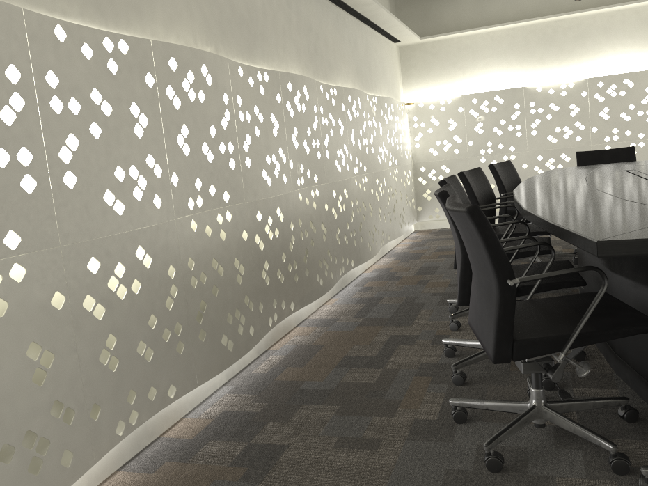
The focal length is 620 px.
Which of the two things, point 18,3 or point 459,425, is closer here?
point 18,3

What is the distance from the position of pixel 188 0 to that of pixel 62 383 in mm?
1663

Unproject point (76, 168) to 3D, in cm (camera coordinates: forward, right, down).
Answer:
(180, -73, -22)

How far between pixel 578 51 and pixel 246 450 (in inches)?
221

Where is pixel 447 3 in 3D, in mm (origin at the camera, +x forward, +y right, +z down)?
(6478, 1302, -2515)

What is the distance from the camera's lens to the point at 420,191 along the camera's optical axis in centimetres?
675

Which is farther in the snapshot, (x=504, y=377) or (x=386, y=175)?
(x=386, y=175)

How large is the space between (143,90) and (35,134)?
1.84 ft

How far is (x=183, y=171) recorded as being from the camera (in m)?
2.36

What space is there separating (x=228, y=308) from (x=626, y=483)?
159cm

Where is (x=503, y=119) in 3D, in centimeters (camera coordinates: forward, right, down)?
(636, 185, -127)

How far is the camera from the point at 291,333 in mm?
3344

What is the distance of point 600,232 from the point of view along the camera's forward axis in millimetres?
1604

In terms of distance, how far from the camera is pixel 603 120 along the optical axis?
19.9ft

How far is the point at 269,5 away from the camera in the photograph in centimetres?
339

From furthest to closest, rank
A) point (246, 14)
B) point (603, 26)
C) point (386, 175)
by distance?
1. point (603, 26)
2. point (386, 175)
3. point (246, 14)

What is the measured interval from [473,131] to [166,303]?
4898 millimetres

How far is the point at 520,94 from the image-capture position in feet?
20.6

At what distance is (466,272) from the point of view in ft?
7.64

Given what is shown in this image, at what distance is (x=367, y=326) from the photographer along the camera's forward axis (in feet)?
11.0

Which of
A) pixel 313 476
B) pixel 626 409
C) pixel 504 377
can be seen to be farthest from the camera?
pixel 504 377

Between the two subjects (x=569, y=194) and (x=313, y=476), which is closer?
(x=313, y=476)

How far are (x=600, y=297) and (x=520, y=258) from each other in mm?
1349
